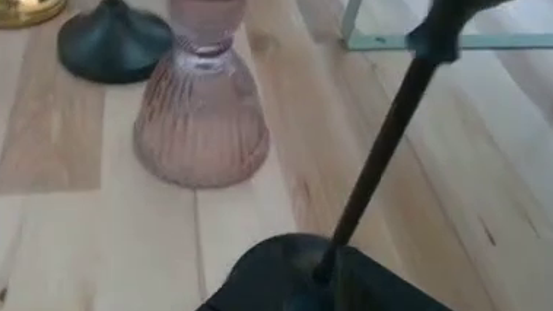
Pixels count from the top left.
Q: Do you think pixel (253,121) or pixel (435,59) is closer to the camera?
A: pixel (435,59)
Q: Of the two, pixel (99,228) and pixel (257,19), which one is farther back?
A: pixel (257,19)
Q: From the camera's point of view, how much farther is pixel (80,85) than pixel (134,262) (cm)? Leave out the unit.
A: 6.8
Q: Estimate the distance from the camera to pixel (447,250). (in cm) Leave out the unit.
A: 21.8
